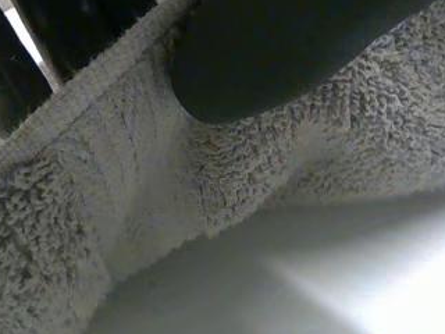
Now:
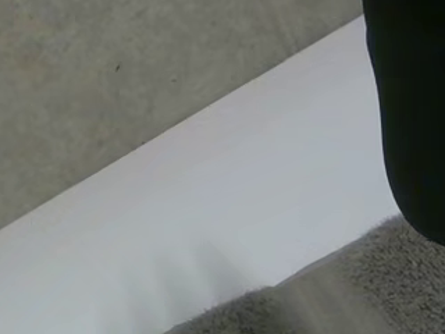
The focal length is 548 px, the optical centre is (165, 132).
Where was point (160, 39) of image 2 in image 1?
out of view
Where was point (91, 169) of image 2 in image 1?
out of view
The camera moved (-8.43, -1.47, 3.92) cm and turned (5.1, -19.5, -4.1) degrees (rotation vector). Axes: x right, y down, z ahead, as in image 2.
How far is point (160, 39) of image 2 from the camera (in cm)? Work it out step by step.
Match in image 1: out of view, so can't triangulate
Depth by eye ≈ 67.0 cm
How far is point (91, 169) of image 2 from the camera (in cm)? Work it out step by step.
Match in image 1: out of view, so can't triangulate
Depth by eye ≈ 68.7 cm
